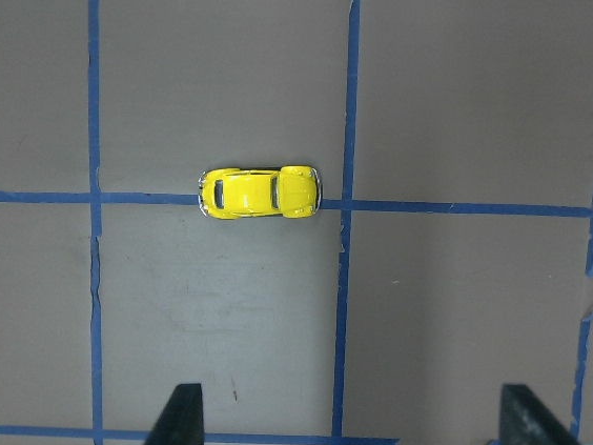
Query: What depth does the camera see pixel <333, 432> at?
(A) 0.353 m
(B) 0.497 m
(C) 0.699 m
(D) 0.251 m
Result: (B)
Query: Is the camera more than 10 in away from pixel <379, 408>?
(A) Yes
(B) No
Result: (A)
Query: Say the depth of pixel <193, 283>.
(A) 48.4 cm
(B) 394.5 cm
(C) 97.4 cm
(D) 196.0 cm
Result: (A)
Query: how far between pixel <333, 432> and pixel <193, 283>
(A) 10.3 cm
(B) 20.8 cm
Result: (B)
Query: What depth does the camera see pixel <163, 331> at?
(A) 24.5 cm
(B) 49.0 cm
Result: (B)
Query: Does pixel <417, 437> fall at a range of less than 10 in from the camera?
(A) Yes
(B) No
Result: (B)
